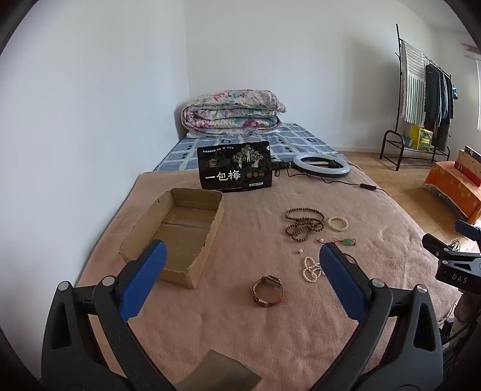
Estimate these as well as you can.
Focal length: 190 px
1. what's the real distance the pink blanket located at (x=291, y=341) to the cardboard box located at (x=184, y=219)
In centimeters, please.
39.1cm
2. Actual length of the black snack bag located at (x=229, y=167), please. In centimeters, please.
23.6cm
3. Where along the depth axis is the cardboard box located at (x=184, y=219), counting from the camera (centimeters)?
48.0cm
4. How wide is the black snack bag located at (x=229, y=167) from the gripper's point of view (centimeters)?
15.2cm
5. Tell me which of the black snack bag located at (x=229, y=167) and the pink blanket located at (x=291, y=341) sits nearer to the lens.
the pink blanket
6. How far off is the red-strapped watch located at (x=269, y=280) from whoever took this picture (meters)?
0.307m
